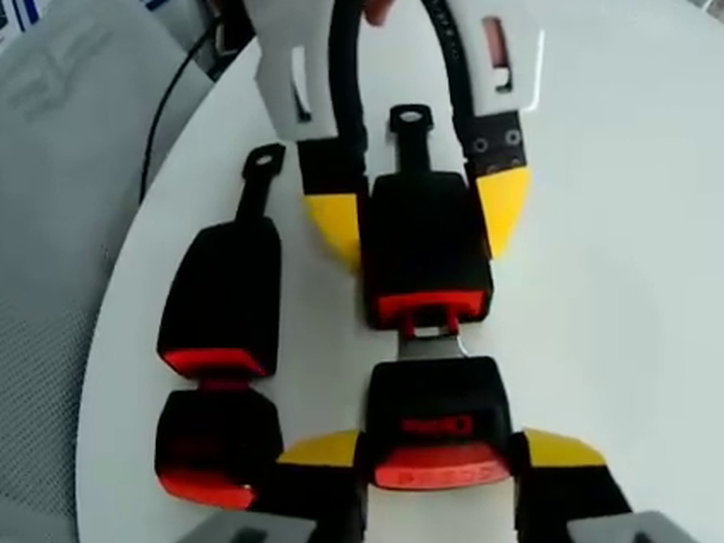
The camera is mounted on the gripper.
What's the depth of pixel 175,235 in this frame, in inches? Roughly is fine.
About 8 in
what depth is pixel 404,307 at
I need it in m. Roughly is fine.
About 0.14 m
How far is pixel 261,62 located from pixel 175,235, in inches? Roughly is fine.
About 6 in
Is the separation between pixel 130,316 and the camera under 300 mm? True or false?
True
